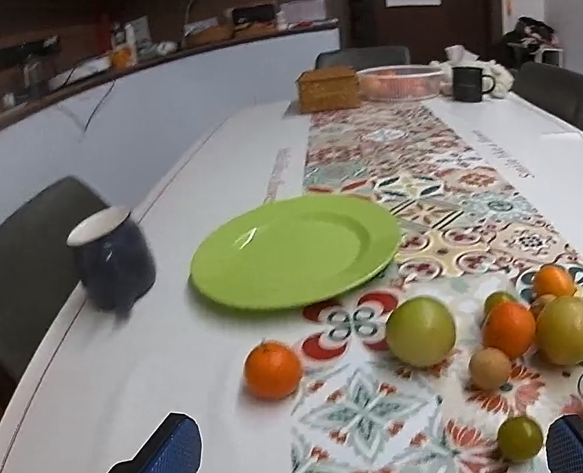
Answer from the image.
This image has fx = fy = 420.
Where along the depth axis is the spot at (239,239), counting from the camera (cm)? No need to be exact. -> 49 cm
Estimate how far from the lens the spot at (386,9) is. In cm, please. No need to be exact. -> 227 cm
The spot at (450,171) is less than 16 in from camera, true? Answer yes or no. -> No
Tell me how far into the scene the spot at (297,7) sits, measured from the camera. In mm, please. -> 2115 mm
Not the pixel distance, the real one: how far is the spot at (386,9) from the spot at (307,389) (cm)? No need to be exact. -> 255 cm
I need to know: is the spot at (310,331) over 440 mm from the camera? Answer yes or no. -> No
